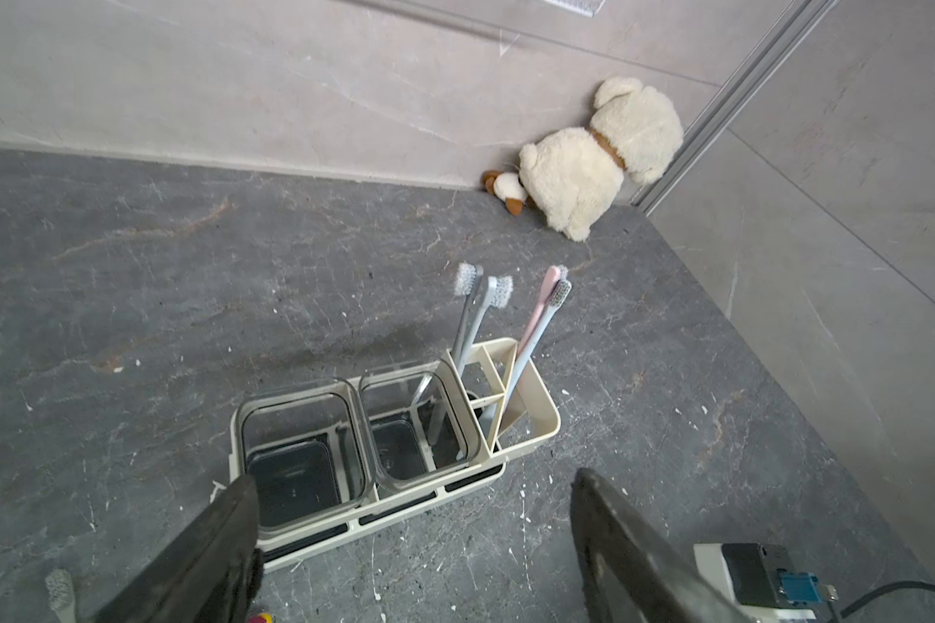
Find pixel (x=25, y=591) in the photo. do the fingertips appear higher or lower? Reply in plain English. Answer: In the photo, the fingertips appear higher than pixel (x=25, y=591).
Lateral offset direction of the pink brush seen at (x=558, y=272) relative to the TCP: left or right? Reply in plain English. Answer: With respect to the fingers, the pink brush seen at (x=558, y=272) is located on the right.
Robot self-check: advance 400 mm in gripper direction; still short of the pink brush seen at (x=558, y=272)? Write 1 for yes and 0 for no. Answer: 0
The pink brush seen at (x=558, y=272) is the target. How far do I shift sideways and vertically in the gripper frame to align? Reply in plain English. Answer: To center the pink brush seen at (x=558, y=272) on the tool axis, the gripper moves 109 mm right and 50 mm down.
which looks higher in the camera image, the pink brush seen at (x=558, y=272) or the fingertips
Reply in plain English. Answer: In the camera image, the pink brush seen at (x=558, y=272) appears higher than the fingertips.
